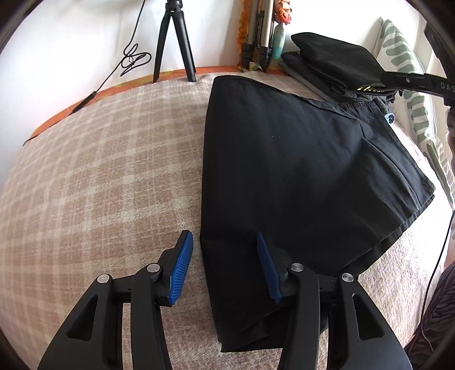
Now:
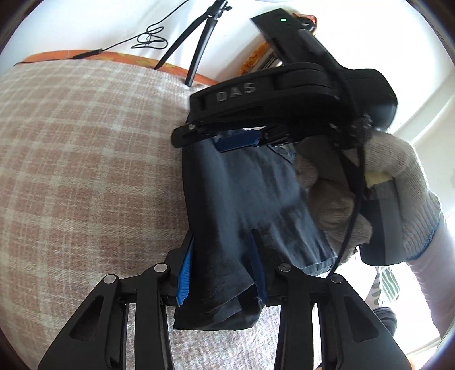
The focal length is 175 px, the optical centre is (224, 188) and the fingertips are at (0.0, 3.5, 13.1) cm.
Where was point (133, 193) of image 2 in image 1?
[164, 211]
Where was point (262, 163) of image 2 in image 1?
[310, 125]
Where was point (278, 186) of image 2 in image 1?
[334, 146]
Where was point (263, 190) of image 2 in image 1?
[321, 156]
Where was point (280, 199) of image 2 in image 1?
[341, 160]
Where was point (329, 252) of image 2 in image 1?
[412, 206]
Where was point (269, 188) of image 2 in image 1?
[327, 151]
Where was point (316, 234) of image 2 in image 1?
[393, 186]
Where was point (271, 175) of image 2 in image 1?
[324, 135]
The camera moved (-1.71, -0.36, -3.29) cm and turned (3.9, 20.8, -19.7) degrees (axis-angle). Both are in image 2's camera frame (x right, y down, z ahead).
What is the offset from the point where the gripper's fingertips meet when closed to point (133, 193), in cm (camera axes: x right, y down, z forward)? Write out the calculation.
In image 1: (164, 211)
Lens distortion: too large to triangulate
Depth by eye ≈ 14.1 cm
Right of the camera ≈ -8.1 cm
Down from the camera ≈ 0.5 cm
From the fingertips = (right, down, depth) - fingertips = (-8.1, 0.5, 14.1) - (0.0, 3.5, 13.1) = (-8.1, -3.0, 1.0) cm
Between the fingers? no
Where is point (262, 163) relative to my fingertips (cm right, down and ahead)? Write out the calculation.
In image 1: (310, 125)
Lens distortion: too large to triangulate
Depth by eye ≈ 26.1 cm
Right of the camera ≈ 5.8 cm
Down from the camera ≈ -3.8 cm
From the fingertips = (right, down, depth) - fingertips = (5.8, -3.8, 26.1) - (0.0, 3.5, 13.1) = (5.8, -7.3, 13.0) cm
Between the fingers? no
